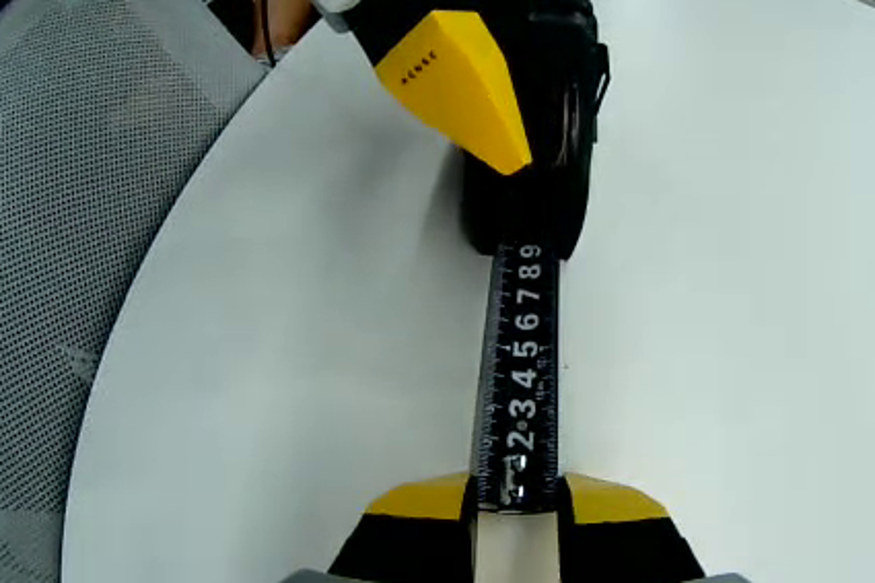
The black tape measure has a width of 0.9 inches.
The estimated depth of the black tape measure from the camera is 4.7 inches.
